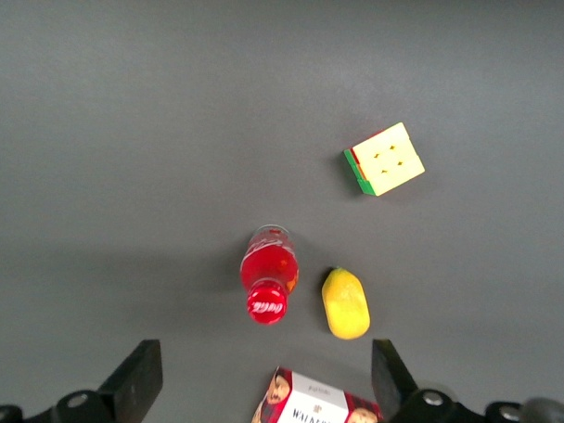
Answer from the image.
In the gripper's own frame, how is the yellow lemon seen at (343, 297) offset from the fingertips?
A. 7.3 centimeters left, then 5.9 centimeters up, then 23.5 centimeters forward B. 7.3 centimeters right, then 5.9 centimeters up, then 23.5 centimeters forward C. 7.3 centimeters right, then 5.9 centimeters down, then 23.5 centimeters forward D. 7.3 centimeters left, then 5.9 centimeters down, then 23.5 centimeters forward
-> C.
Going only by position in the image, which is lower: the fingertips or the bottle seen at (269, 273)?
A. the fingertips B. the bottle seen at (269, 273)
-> A.
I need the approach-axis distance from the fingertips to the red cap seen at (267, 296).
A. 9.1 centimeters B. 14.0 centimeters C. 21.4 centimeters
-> A.
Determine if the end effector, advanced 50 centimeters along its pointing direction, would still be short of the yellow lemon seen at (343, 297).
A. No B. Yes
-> A.
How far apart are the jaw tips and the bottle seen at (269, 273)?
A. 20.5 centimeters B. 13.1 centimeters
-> B.
